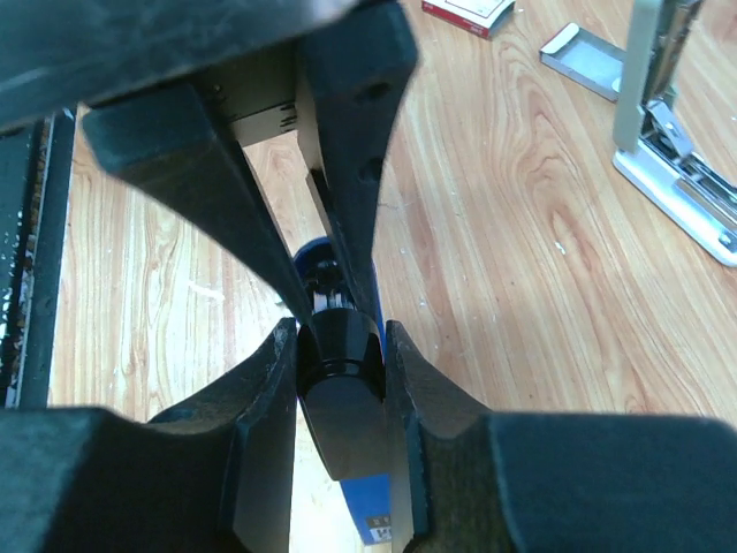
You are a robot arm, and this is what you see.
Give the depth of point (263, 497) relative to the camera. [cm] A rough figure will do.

8cm

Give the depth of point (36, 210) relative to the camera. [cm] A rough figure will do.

36cm

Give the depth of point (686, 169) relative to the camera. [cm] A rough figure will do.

27cm

